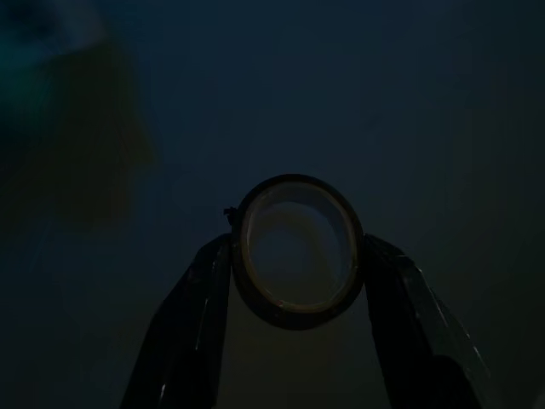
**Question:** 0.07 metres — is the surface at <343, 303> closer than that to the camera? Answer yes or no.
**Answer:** no

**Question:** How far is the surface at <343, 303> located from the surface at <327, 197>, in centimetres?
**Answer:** I'd say 3.4 centimetres.

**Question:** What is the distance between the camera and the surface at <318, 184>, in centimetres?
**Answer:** It's roughly 11.2 centimetres from the lens.

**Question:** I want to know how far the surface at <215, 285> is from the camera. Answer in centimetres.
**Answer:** Maybe 8.5 centimetres.

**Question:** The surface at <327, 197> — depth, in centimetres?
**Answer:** Around 11.2 centimetres.

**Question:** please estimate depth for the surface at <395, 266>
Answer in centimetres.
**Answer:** I'd estimate 8.5 centimetres.

